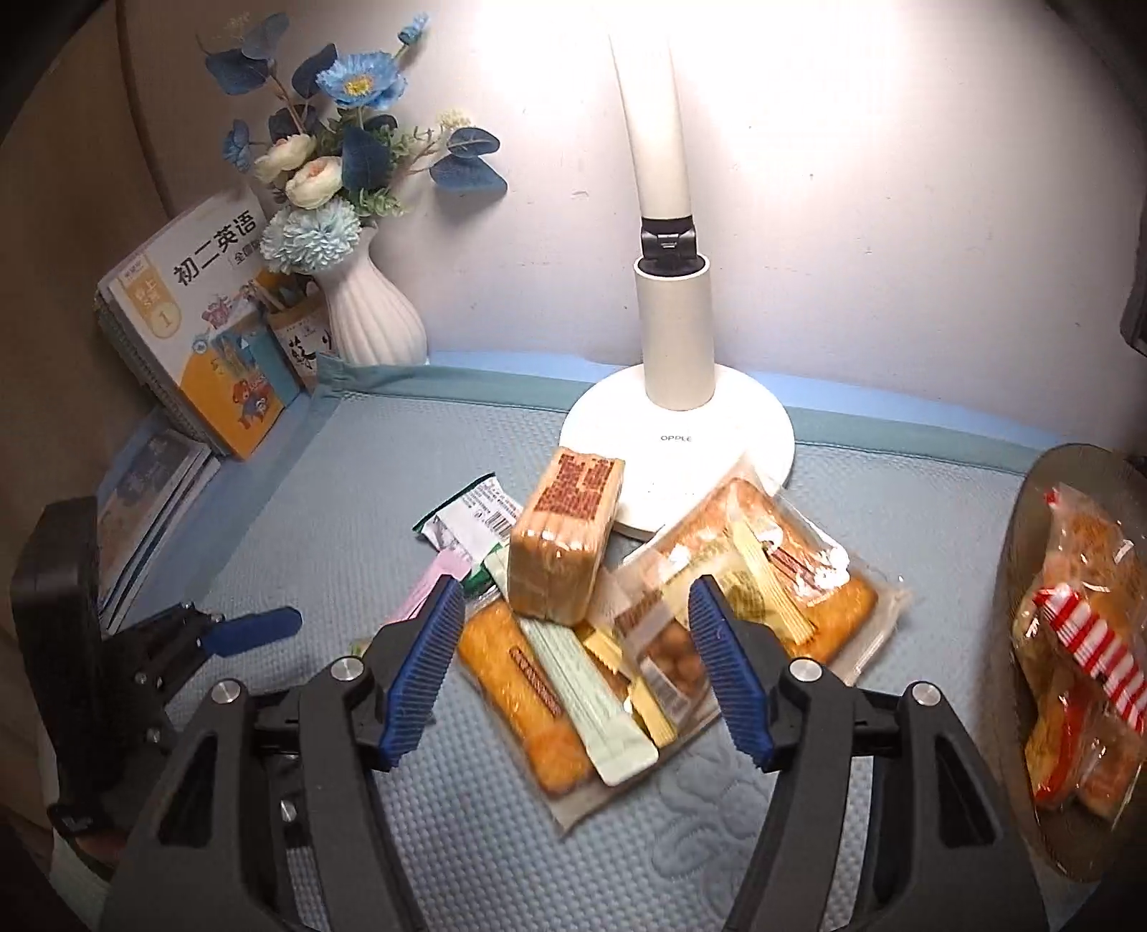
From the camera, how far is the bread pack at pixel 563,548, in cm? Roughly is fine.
17 cm
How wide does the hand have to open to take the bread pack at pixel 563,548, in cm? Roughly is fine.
4 cm
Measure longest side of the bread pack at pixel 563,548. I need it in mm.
81 mm
